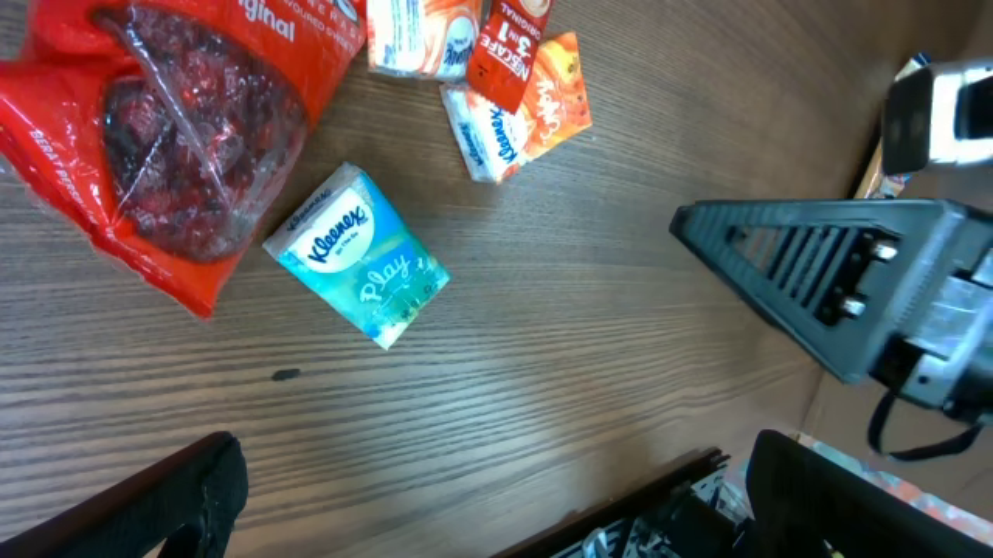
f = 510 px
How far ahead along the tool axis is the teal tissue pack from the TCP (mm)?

roughly 128 millimeters

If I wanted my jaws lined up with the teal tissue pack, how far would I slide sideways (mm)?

left by 58 millimeters

